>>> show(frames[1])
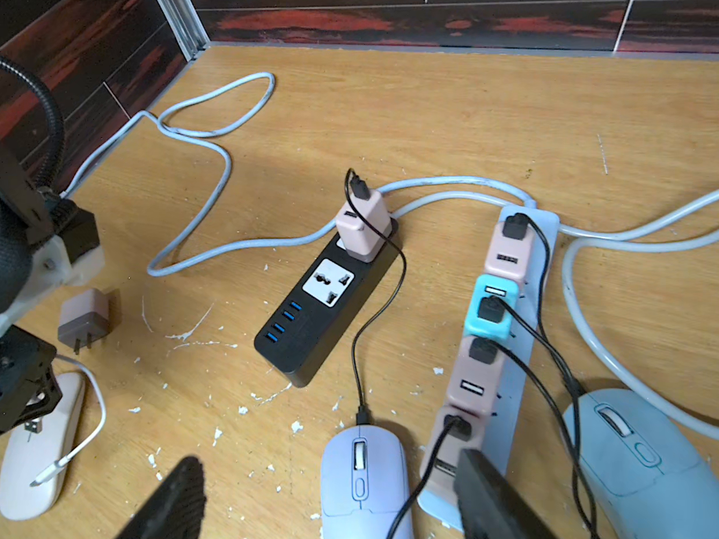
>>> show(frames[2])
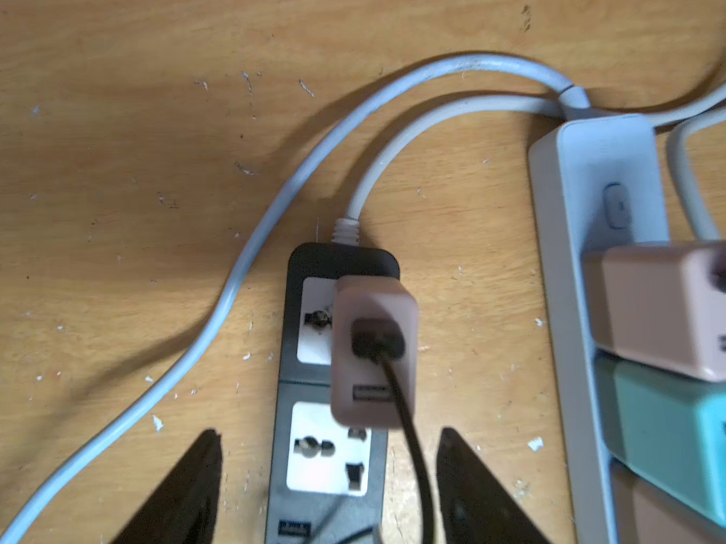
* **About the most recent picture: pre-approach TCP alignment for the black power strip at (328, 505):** 0.1in right, 2.8in down
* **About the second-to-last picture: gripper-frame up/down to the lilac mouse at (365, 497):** 5.6in down
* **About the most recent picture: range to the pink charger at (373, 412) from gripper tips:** 0.8in
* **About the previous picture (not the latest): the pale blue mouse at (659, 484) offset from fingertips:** 6.8in right, 4.2in down, 2.8in forward
